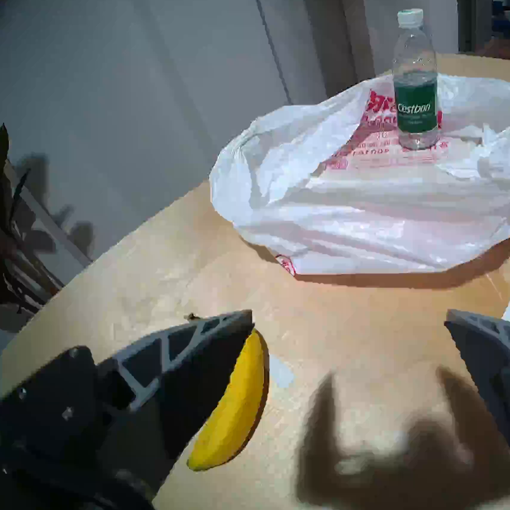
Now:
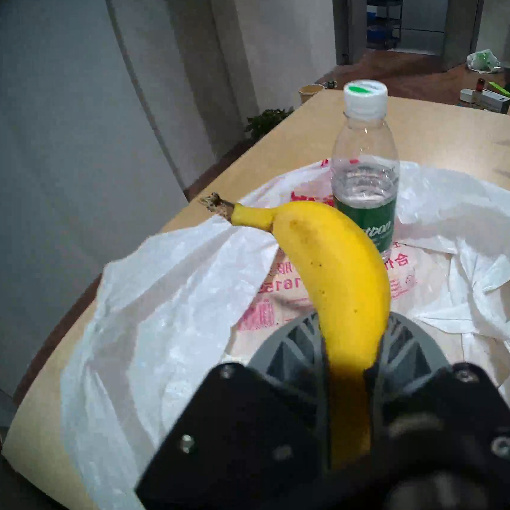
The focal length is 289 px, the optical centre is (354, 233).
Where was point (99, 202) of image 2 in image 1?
hidden
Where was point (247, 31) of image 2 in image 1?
[371, 14]
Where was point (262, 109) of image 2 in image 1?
hidden
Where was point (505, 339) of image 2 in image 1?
[490, 170]
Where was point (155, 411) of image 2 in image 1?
[267, 185]
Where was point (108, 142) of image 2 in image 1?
[249, 99]
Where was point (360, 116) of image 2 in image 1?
[404, 26]
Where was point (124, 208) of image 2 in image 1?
hidden
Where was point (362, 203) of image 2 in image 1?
[408, 85]
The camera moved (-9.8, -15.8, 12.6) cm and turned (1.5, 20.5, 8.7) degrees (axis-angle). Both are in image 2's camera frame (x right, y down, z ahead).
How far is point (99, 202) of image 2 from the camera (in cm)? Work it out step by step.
In image 1: hidden, so can't triangulate
Depth by eye ≈ 105.3 cm
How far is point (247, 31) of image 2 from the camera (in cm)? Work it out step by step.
In image 1: (371, 14)
Lens distortion: too large to triangulate
Depth by eye ≈ 160.9 cm
